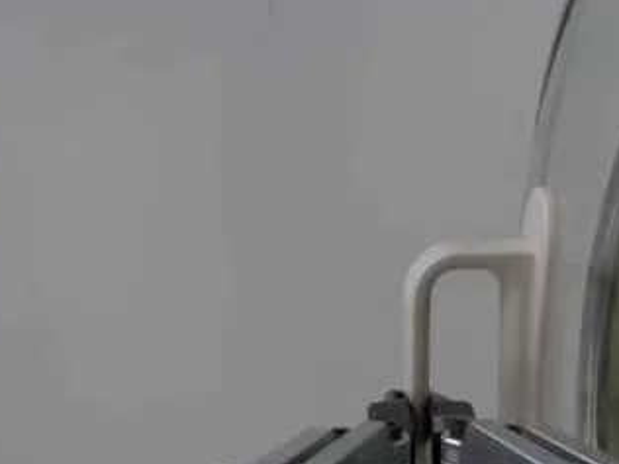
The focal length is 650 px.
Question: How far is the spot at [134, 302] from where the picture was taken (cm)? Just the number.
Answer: 58

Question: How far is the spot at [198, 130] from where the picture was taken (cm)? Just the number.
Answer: 56

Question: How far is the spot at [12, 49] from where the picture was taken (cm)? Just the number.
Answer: 58

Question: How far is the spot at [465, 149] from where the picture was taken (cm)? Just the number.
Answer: 53

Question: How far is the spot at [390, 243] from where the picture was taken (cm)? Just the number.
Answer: 54

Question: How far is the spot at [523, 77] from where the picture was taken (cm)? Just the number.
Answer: 52

